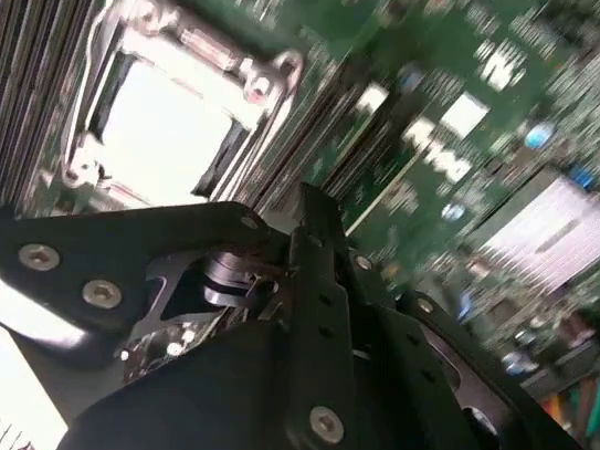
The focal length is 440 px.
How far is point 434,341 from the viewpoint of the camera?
0.378 ft

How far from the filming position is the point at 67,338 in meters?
0.067

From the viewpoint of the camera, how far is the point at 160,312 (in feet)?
0.321

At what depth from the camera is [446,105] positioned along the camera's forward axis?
17.1cm

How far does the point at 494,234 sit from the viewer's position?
0.186 metres

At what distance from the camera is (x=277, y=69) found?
0.165 meters

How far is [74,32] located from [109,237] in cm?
11.5

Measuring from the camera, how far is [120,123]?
172 millimetres

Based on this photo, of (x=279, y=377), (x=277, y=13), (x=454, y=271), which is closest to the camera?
(x=279, y=377)

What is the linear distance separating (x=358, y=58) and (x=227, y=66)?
49 millimetres

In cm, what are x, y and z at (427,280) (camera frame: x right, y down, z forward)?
(6.2, 2.7, 21.5)

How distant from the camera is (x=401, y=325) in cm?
10.0

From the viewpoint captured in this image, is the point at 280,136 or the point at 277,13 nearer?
the point at 277,13

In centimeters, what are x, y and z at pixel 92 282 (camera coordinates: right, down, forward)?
(-3.6, 1.0, 7.4)

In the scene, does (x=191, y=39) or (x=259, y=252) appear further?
(x=191, y=39)

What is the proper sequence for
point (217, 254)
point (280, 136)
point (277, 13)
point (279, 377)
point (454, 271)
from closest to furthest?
point (279, 377) < point (217, 254) < point (277, 13) < point (280, 136) < point (454, 271)

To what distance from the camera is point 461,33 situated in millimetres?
158

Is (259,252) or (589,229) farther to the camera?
(589,229)

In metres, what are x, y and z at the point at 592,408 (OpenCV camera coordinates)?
(0.136, 0.085, 0.205)

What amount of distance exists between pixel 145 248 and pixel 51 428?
36 millimetres

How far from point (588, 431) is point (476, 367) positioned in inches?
5.62

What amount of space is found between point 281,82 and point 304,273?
0.089 m
